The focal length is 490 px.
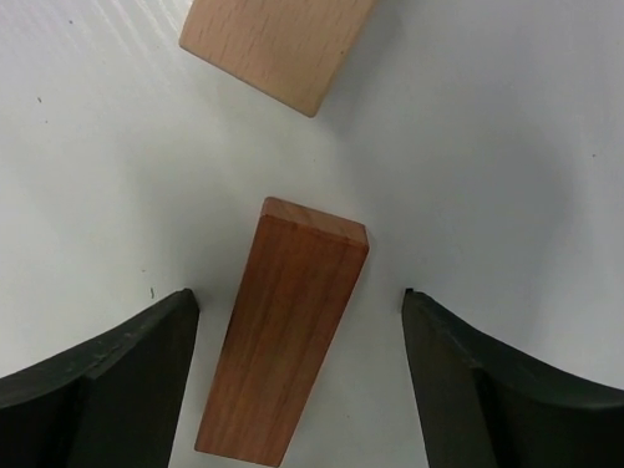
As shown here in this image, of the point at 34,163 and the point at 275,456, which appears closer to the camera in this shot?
the point at 34,163

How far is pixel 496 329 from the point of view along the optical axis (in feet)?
0.504

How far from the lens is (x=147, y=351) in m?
0.108

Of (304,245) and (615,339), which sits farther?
(615,339)

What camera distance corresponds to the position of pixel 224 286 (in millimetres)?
149

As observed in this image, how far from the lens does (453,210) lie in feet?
0.448

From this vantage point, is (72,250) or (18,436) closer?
(18,436)

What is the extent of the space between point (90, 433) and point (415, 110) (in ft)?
0.332

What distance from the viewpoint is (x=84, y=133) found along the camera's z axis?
0.427ft

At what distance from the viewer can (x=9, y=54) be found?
12.2cm

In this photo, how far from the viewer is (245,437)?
157 millimetres

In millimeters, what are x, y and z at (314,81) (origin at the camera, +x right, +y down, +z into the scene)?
(1, -30, 97)

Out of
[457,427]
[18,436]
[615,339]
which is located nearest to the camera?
[18,436]

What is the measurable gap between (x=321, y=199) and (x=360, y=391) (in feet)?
0.234

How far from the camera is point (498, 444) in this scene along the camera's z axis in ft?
0.237

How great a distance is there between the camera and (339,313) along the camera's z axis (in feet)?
0.446

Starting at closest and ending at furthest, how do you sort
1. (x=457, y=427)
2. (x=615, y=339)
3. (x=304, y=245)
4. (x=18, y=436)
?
(x=18, y=436) → (x=457, y=427) → (x=304, y=245) → (x=615, y=339)

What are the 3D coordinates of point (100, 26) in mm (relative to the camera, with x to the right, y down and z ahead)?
(-51, -50, 119)

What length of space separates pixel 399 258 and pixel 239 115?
2.38 inches

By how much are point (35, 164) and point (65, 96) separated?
0.022 m

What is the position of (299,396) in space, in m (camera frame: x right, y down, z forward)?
(-0.004, 0.050, 0.149)

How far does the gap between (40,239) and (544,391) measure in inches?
5.40
